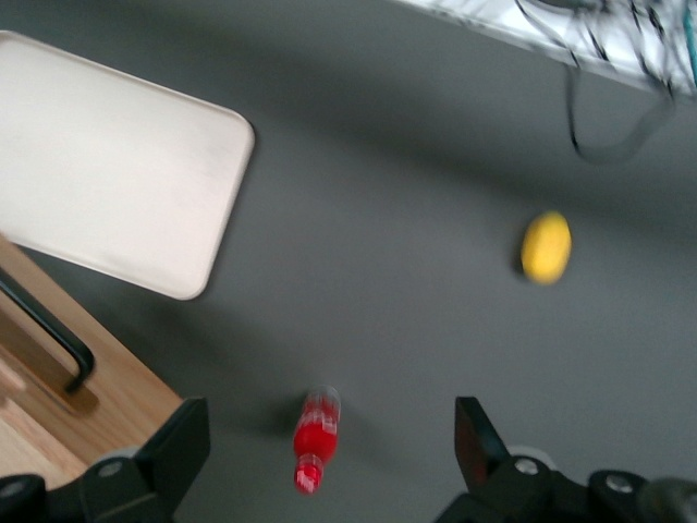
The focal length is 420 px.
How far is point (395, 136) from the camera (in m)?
0.580
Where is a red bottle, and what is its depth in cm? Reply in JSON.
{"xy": [313, 441], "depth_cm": 47.0}
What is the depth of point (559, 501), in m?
0.090
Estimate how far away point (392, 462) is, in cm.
61.5
